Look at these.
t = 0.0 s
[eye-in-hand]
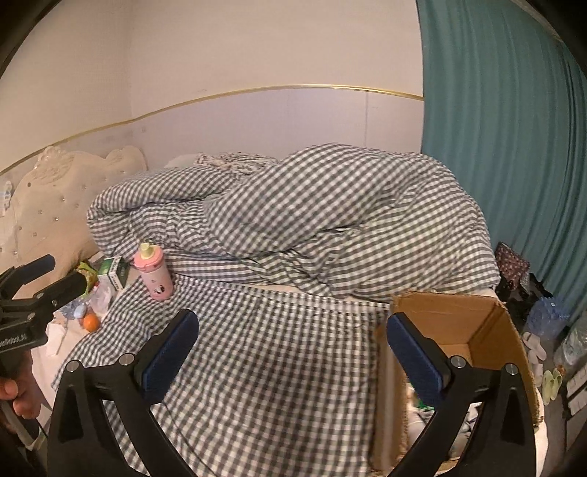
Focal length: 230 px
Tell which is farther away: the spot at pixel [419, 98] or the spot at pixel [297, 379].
The spot at pixel [419, 98].
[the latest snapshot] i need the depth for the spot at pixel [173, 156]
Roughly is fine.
1382 mm.
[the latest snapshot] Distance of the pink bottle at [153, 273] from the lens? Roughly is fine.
494 mm.
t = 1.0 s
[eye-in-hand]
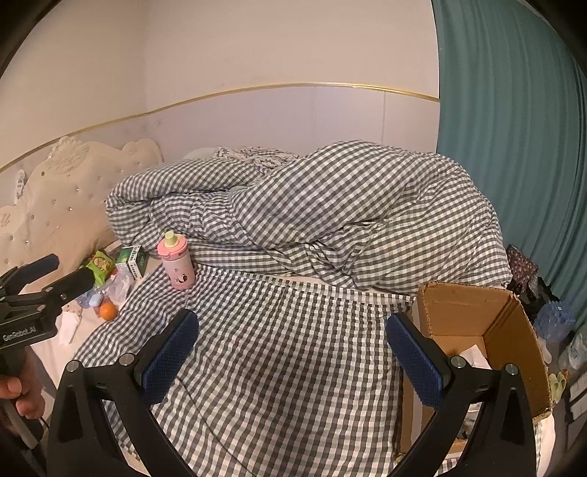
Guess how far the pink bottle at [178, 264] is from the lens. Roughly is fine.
528 mm.
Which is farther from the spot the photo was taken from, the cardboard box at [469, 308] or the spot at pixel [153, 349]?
The cardboard box at [469, 308].
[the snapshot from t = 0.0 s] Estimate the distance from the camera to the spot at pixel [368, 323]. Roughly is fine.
446 mm.
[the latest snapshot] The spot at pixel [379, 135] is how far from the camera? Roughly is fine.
1096 mm.
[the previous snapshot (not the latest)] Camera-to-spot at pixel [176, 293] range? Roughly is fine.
566 mm.
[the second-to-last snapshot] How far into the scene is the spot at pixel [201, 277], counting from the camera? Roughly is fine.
594 mm.
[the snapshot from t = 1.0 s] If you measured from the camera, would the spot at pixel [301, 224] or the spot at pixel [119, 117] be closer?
The spot at pixel [301, 224].
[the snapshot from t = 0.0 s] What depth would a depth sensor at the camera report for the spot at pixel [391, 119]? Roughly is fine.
1014 mm.
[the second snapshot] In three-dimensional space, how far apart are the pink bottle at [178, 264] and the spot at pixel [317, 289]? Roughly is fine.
358 mm.
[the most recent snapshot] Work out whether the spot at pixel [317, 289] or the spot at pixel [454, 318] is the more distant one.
The spot at pixel [317, 289].
